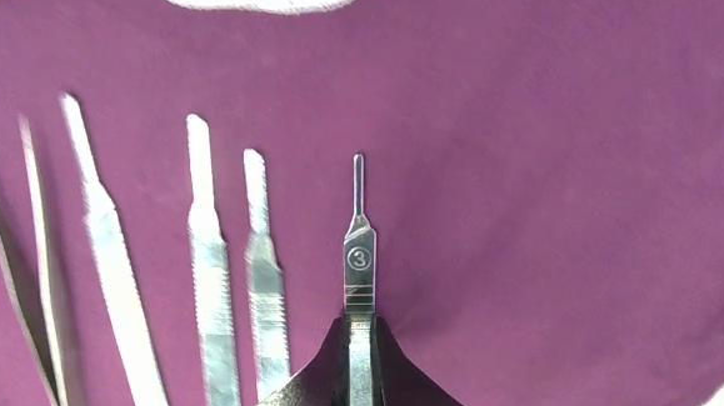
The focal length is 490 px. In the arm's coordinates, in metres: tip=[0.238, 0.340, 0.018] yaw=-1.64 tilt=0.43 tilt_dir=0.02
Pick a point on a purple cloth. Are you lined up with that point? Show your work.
Purple cloth: pixel (562, 128)
Where the gripper would land: (362, 327)
Error right in the picture: about 0.051 m
Error up in the picture: about 0.062 m
Picture right, in the arm's axes = (cos(yaw), sin(yaw)) = (cos(-1.64), sin(-1.64)) = (-0.069, -0.998)
Picture up, in the arm's axes = (-sin(yaw), cos(yaw)) = (0.998, -0.069)
Move = error right * picture right + error up * picture up = 0.051 * (-0.069, -0.998) + 0.062 * (0.998, -0.069) = (0.058, -0.055) m
Goal = tip + move = (0.238, 0.340) + (0.058, -0.055) = (0.296, 0.285) m
Distance to move = sqrt(0.058^2 + (-0.055)^2) = 0.080 m
Lined up (within 0.02 m)? 0.080 >= 0.02, so no
